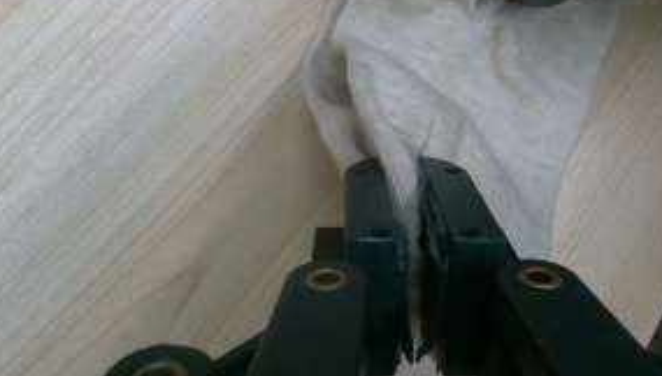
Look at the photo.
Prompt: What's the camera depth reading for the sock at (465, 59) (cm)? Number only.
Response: 15.8

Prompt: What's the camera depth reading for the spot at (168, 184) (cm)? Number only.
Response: 13.8

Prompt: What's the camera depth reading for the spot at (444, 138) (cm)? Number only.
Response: 12.7

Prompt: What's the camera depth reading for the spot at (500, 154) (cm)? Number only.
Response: 15.2

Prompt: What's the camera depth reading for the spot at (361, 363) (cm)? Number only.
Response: 6.0

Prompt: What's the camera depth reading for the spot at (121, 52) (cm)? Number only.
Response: 14.3

